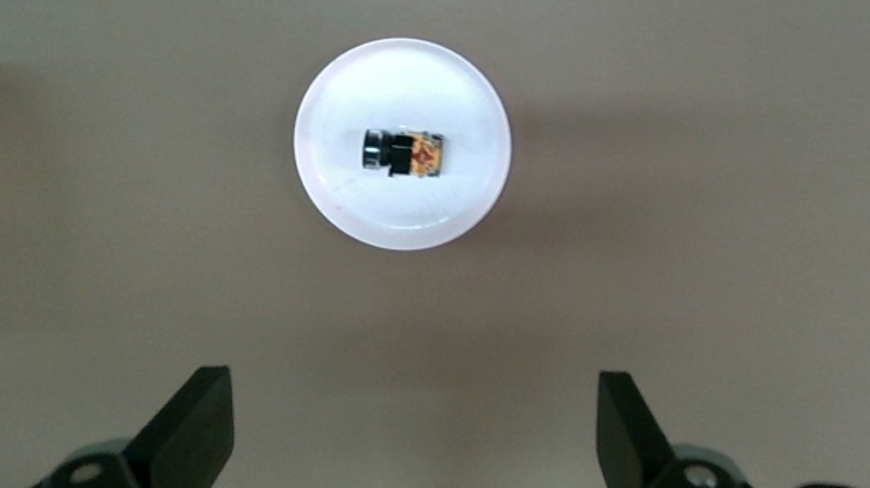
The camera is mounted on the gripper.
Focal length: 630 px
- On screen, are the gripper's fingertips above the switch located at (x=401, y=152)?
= no
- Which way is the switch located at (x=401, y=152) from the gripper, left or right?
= left
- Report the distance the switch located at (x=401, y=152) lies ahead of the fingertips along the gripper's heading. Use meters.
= 0.365
